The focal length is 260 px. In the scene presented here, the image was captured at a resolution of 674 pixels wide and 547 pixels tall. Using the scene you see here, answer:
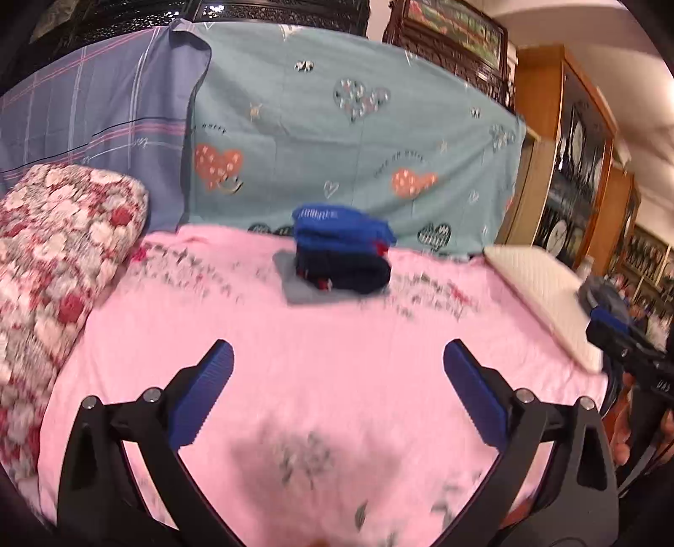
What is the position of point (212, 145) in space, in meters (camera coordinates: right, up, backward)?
(-0.336, 0.329, -0.585)

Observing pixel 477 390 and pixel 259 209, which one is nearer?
pixel 477 390

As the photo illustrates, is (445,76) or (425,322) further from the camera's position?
(445,76)

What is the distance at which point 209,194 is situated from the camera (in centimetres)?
66.7

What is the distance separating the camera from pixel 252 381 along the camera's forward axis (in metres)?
0.34

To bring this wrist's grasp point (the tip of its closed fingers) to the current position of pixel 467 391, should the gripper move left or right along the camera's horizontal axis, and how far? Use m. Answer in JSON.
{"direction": "right", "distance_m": 0.050}

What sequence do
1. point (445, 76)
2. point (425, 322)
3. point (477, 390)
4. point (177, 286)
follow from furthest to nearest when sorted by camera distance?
point (445, 76) > point (425, 322) > point (177, 286) > point (477, 390)

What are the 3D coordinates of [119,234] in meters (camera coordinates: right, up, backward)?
(-0.492, 0.074, -0.430)

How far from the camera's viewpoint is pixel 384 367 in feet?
1.37

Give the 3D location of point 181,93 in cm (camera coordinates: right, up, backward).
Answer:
(-39.3, 44.0, -45.4)

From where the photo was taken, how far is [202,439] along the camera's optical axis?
9.22 inches

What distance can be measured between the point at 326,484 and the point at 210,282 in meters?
0.45

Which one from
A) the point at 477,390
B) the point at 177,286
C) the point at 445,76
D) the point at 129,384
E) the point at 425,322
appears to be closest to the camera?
the point at 477,390

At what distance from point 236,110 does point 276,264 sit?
1.403ft

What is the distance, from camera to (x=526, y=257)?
31.93 inches

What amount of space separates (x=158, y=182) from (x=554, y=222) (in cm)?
196.1

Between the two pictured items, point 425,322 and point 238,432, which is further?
point 425,322

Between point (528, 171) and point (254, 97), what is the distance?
1.17 meters

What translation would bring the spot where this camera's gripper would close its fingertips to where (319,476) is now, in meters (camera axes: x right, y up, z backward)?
(-0.020, -0.206, -0.094)

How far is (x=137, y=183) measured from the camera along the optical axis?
1.668 ft

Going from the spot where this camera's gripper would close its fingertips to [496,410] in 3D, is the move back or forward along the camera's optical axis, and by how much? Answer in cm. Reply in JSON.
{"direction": "back", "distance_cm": 7.0}

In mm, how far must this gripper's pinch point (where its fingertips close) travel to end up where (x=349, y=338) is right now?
353

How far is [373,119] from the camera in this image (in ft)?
2.16

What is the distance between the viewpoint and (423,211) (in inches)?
32.77

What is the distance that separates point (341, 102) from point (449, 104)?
37.5 centimetres

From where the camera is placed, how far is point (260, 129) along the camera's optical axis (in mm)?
598

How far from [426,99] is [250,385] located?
0.87 meters
